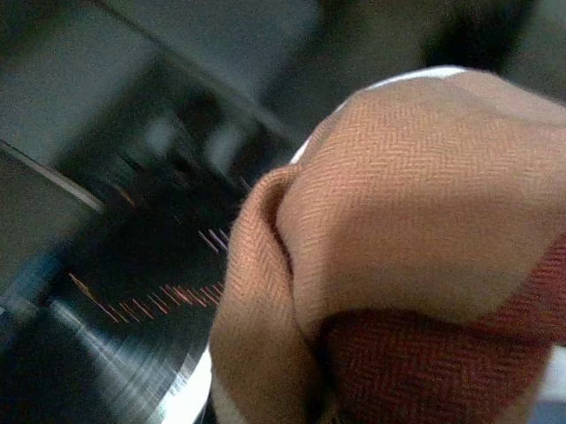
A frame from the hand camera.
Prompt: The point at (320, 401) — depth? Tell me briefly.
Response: Its depth is about 0.065 m.

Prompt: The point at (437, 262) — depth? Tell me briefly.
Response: Its depth is about 0.055 m.

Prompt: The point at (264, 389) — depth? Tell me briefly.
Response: Its depth is about 0.062 m.

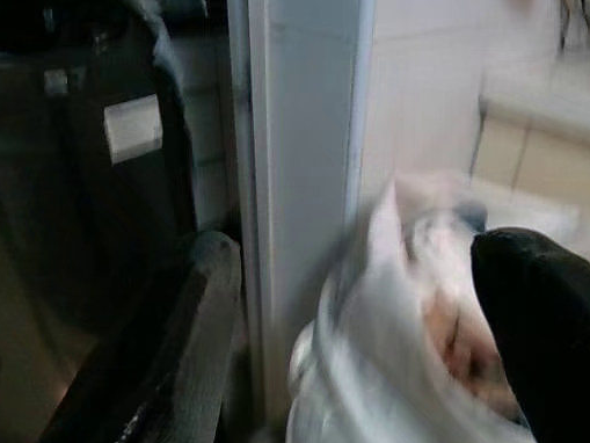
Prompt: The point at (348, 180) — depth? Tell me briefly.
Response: Its depth is about 0.443 m.

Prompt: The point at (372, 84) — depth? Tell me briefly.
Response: Its depth is about 0.400 m.

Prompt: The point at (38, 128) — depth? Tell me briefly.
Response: Its depth is about 0.431 m.

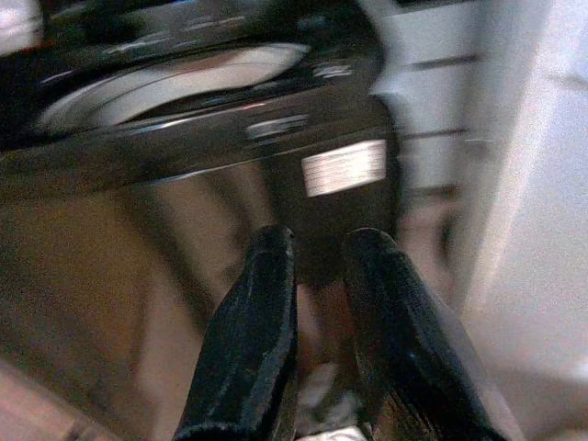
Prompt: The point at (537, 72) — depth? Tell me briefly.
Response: Its depth is about 0.226 m.

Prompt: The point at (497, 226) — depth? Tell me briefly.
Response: Its depth is about 0.308 m.

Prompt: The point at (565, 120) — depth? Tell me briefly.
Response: Its depth is about 0.216 m.

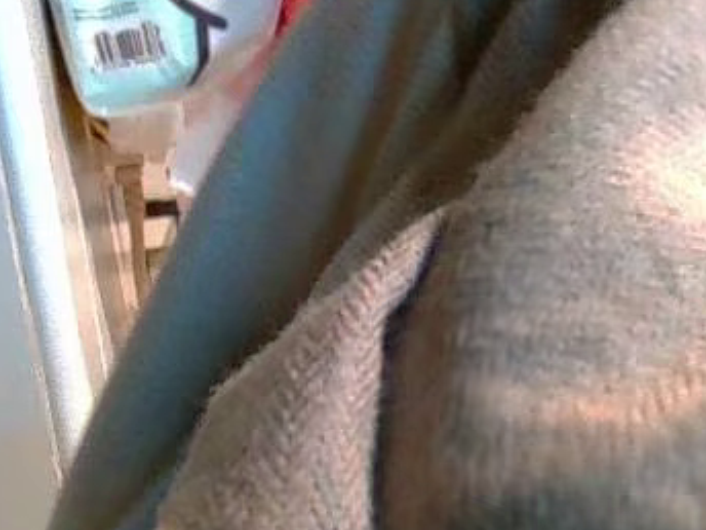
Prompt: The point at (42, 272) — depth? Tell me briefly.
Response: Its depth is about 0.239 m.

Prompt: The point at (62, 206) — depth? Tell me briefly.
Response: Its depth is about 0.261 m.

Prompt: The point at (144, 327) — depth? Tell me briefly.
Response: Its depth is about 0.089 m.

